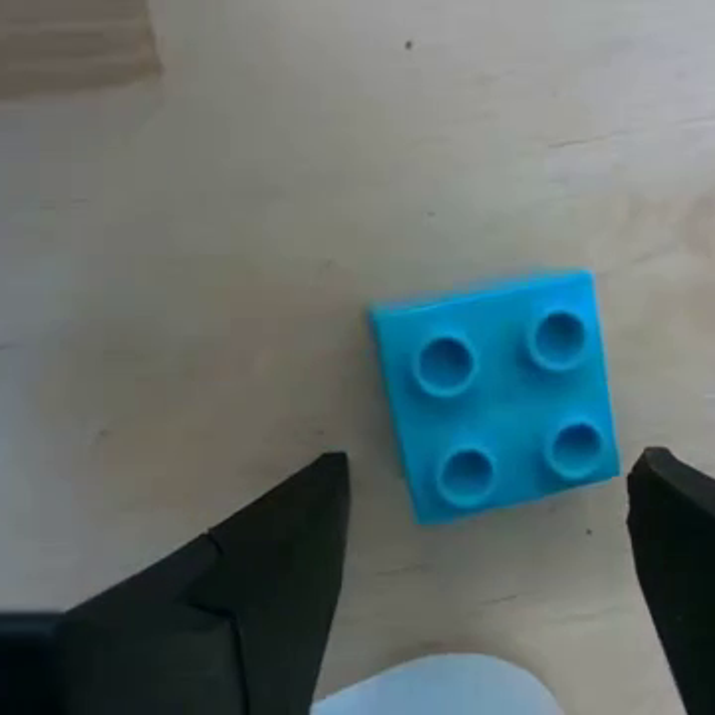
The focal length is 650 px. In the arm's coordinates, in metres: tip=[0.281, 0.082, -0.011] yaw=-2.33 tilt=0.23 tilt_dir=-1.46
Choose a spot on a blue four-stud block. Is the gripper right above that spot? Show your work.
Blue four-stud block: pixel (495, 394)
Going straight down, the gripper lands at: (486, 475)
Error right in the picture ≈ -0.002 m
Error up in the picture ≈ 0.017 m
Picture right, in the arm's axes = (cos(yaw), sin(yaw)) = (cos(-2.33), sin(-2.33)) = (-0.688, -0.725)
Picture up, in the arm's axes = (-sin(yaw), cos(yaw)) = (0.725, -0.688)
Move = error right · picture right + error up · picture up = -0.002 · (-0.688, -0.725) + 0.017 · (0.725, -0.688) = (0.014, -0.010) m
Goal = tip + move = (0.281, 0.082) + (0.014, -0.010) = (0.295, 0.072) m
Distance to move = √(0.014² + (-0.010)²) = 0.017 m
Lined up (within 0.02 m)? 0.017 < 0.02, so yes
